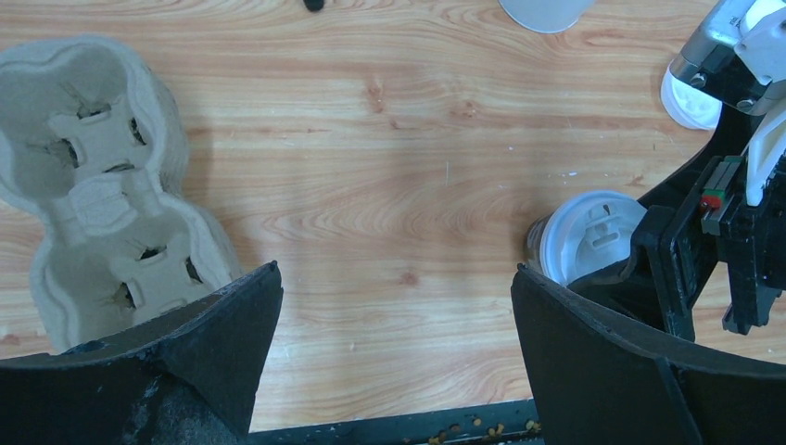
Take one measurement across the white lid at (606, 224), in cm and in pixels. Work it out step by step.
True span ≈ 8.1 cm
Opposite edges: (539, 254), (643, 208)
Span in pixels = √((643 − 539)² + (254 − 208)²) = 114 px
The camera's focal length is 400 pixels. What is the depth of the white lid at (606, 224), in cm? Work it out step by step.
Depth = focal length × true span / span in pixels = 400 × 8.1 / 114 = 28.4 cm
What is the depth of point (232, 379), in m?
0.10
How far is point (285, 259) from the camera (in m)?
0.34
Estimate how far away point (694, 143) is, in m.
0.44
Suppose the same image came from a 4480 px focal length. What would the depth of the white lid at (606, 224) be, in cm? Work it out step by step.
Depth = focal length × true span / span in pixels = 4480 × 8.1 / 114 = 318.3 cm
